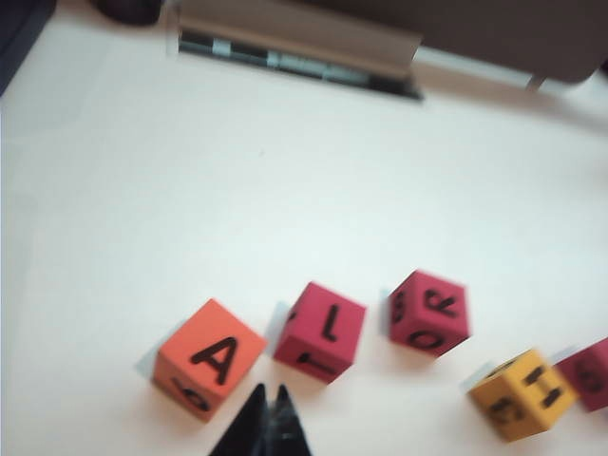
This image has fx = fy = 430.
**What distance separates point 450,326 from the camera?**
Depth: 35.5 centimeters.

**Point 319,184: less than 20 centimeters from camera?**
No.

**So is point 373,189 further from the camera than 30 centimeters, would you say?**
Yes.

**Order point 355,212 and point 488,14 by distance to the camera: which is closest?**
Point 355,212 is the nearer one.

